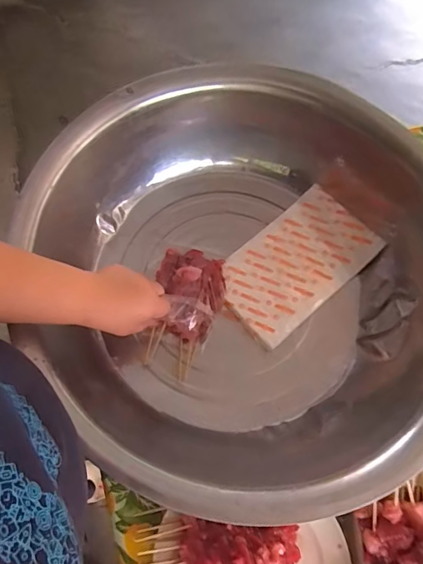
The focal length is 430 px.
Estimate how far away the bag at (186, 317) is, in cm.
63.5
